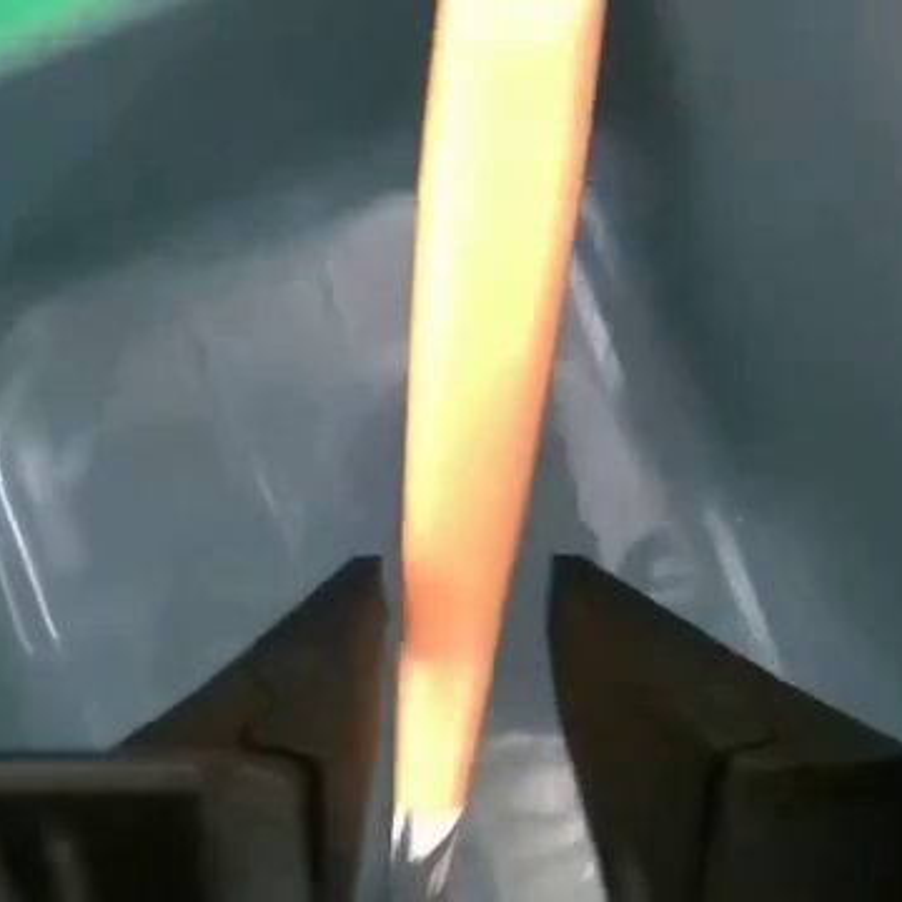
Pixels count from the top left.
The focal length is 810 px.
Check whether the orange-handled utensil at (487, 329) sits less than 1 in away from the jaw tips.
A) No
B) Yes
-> A
